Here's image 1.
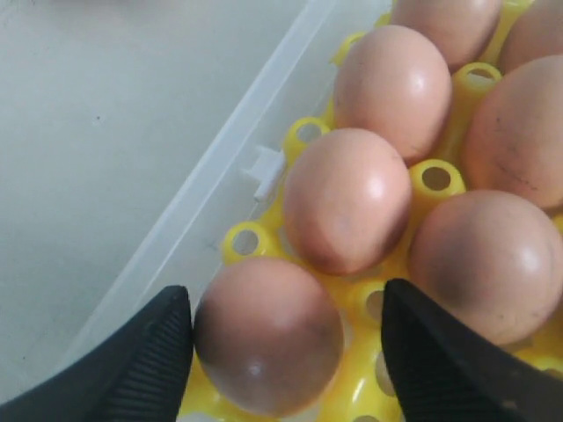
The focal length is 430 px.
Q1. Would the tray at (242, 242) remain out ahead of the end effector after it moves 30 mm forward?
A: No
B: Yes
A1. B: Yes

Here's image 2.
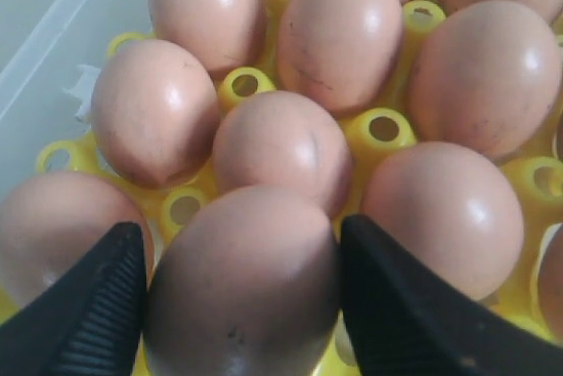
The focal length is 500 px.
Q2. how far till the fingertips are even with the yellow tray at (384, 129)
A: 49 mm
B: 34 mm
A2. A: 49 mm

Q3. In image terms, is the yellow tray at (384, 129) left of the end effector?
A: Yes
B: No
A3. B: No

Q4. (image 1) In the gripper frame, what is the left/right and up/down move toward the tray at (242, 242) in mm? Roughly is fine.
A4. 15 mm to the left; 2 mm up.

